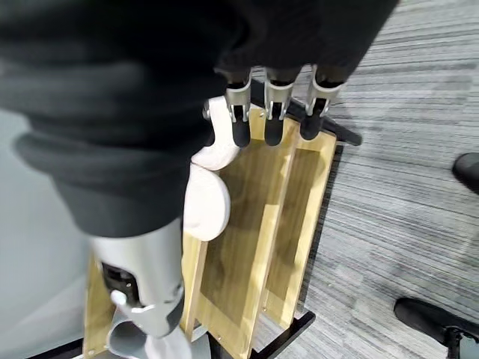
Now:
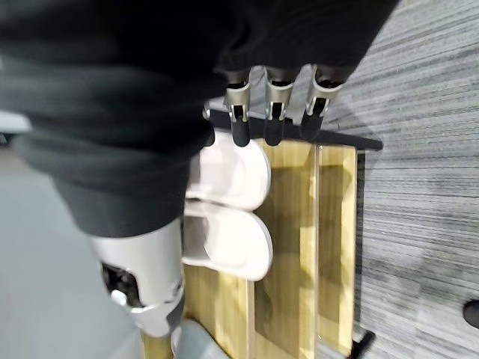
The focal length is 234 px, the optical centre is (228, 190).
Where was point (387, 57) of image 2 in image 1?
[387, 52]
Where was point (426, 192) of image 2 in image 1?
[389, 193]
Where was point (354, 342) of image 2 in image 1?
[294, 319]
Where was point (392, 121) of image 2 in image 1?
[376, 119]
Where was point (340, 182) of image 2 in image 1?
[314, 169]
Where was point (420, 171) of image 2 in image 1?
[389, 173]
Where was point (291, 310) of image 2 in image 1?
[241, 280]
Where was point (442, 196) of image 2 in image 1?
[402, 200]
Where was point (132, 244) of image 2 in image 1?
on the gripper
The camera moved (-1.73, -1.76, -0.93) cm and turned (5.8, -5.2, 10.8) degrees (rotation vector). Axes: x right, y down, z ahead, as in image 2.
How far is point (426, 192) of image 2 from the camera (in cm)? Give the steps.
Match in image 1: (389, 193)
Lens distortion: small
Without the rotation = (389, 193) rotated by (-5.8, 5.2, -10.8) degrees = (422, 183)
Disparity in y = 183 - 192 = -9 px, too small to triangulate
Depth ≈ 53.8 cm
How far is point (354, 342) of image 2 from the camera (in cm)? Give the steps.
Match in image 1: (294, 319)
Lens distortion: small
Without the rotation = (294, 319) rotated by (-5.8, 5.2, -10.8) degrees = (351, 339)
Disparity in x = 351 - 354 = -3 px, too small to triangulate
Depth ≈ 61.6 cm
